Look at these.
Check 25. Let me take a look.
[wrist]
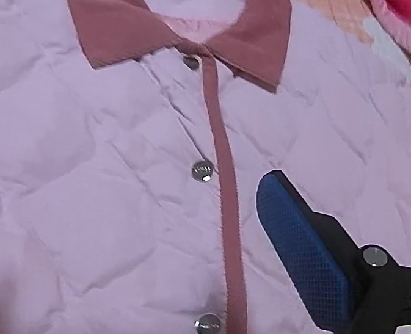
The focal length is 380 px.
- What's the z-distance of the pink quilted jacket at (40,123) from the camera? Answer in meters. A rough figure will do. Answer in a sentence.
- I'd say 0.22 meters.
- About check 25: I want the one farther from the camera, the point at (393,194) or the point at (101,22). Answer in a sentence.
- The point at (393,194) is more distant.
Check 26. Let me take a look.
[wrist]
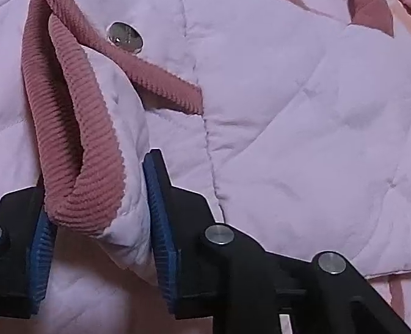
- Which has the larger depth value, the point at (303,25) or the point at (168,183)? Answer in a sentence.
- The point at (303,25) sits farther back.
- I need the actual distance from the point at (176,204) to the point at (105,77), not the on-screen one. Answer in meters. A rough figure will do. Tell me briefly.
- 0.04 meters
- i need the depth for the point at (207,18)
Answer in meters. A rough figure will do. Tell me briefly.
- 0.18 meters from the camera.
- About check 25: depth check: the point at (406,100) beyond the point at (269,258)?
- Yes.
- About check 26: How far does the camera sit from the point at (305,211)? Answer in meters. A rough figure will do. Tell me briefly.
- 0.15 meters or so.
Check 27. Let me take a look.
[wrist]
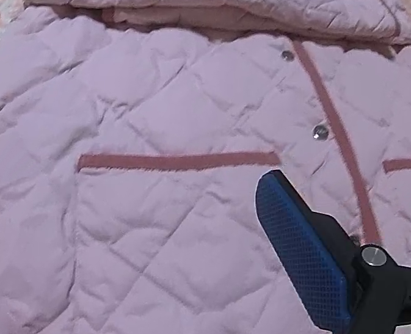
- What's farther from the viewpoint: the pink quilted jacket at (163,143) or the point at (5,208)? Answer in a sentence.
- My answer is the pink quilted jacket at (163,143).
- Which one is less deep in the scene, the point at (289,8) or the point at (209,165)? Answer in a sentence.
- The point at (209,165) is closer to the camera.
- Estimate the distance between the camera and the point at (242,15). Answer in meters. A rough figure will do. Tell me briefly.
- Close to 0.35 meters.
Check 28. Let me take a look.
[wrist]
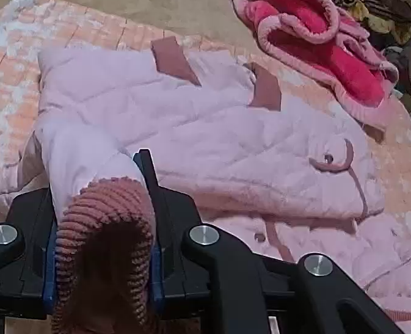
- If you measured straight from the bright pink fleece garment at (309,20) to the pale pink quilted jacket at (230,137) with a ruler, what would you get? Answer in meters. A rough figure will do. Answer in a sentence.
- I get 0.53 meters.
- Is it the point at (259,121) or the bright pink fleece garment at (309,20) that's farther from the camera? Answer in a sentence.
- I'd go with the bright pink fleece garment at (309,20).
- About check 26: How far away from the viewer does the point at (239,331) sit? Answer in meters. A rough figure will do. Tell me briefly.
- Looks like 0.06 meters.
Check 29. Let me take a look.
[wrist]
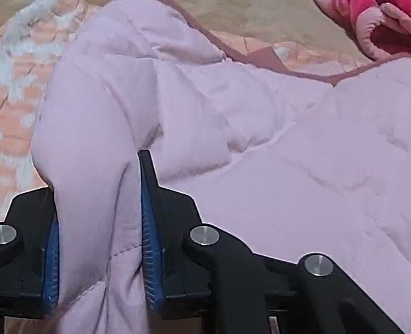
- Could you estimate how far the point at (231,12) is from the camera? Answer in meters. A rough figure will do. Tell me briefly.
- Estimated at 0.57 meters.
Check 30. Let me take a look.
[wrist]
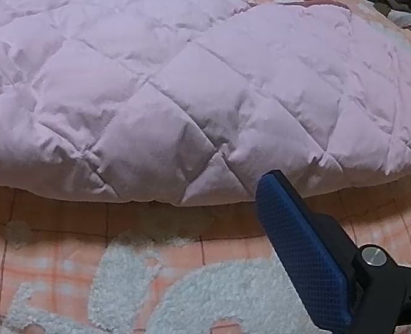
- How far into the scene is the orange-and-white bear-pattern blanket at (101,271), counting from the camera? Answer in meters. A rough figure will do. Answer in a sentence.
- I'd estimate 0.27 meters.
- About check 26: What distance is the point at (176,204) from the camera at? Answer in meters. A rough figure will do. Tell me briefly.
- Roughly 0.10 meters.
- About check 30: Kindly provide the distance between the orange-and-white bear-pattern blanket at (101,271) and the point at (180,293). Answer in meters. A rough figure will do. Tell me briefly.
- 0.06 meters
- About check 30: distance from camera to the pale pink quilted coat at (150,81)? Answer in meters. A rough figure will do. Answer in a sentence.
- I'd say 0.26 meters.
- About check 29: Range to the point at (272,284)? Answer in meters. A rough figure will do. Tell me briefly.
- 0.08 meters from the camera.
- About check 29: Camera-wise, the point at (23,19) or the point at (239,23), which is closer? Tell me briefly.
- The point at (23,19), by the look of it.
